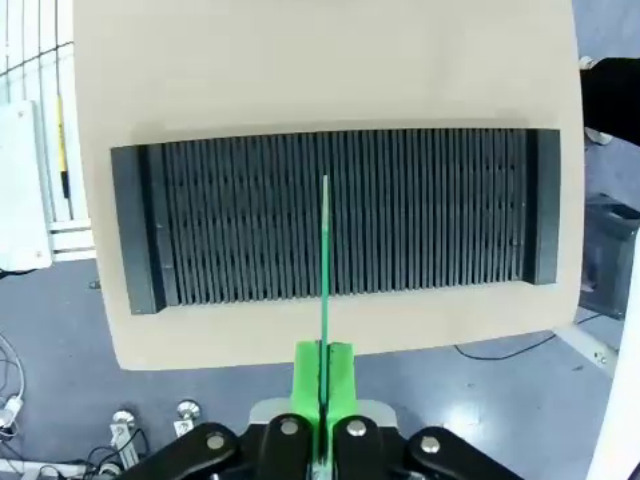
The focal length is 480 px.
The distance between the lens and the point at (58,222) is 0.633 metres.
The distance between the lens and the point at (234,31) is 0.476 metres.
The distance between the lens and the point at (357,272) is 0.521 metres.
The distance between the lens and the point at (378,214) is 0.510 metres.
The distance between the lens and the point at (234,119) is 0.497 metres.
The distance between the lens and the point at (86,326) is 1.460 metres.
